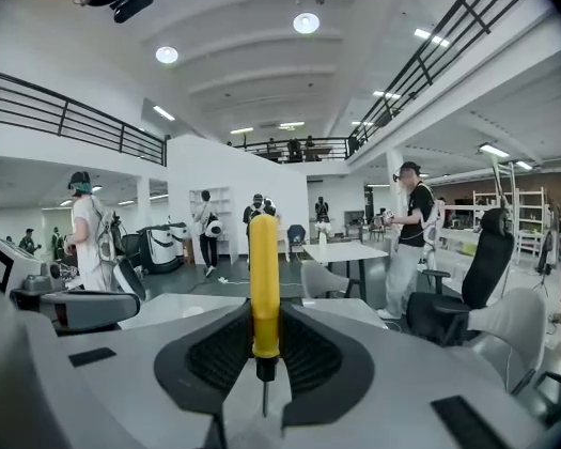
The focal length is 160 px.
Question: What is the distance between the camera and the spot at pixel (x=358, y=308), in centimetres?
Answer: 68.5

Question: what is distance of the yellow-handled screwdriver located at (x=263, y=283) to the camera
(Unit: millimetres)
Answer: 100

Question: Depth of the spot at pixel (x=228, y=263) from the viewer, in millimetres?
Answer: 3785

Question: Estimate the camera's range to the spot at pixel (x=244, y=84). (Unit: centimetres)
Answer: 504.0

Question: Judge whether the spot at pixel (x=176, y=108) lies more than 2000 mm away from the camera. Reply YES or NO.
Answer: YES

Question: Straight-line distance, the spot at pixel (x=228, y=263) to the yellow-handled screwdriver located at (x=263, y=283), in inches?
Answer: 157.9

